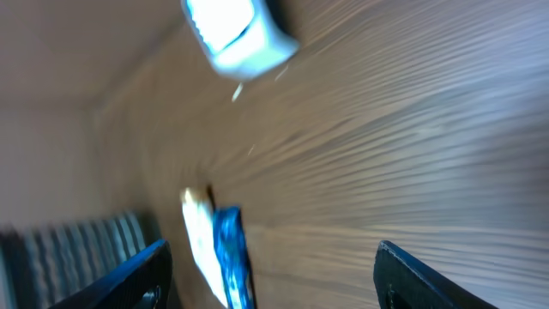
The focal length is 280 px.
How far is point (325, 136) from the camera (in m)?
0.329
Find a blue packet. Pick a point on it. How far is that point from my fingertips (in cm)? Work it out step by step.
Where the fingertips would meet: pixel (271, 255), depth ≈ 9.5 cm
Blue packet: pixel (229, 239), depth ≈ 44.9 cm
Forward = object depth − fingertip depth = 44.9 − 9.5 = 35.4 cm
Right of the fingertips ≈ -6.8 cm
Down from the fingertips ≈ 10.5 cm
Straight-line distance = √(forward² + right² + down²) = √(35.4² + (-6.8)² + 10.5²) = 37.5 cm
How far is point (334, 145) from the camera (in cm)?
32.2
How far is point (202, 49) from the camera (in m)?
0.467
